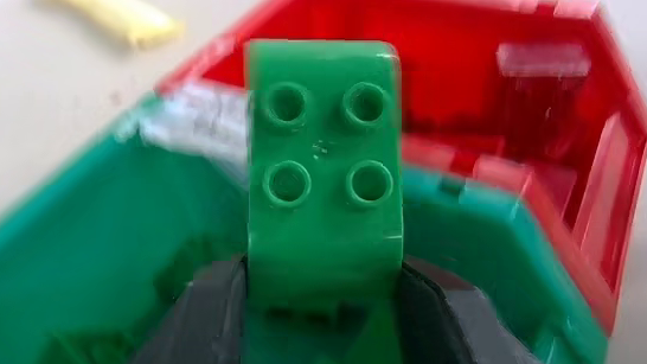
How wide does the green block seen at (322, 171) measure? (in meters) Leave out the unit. 0.030
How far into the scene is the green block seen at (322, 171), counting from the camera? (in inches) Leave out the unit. 3.6
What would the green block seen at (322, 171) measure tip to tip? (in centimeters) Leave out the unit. 5.3
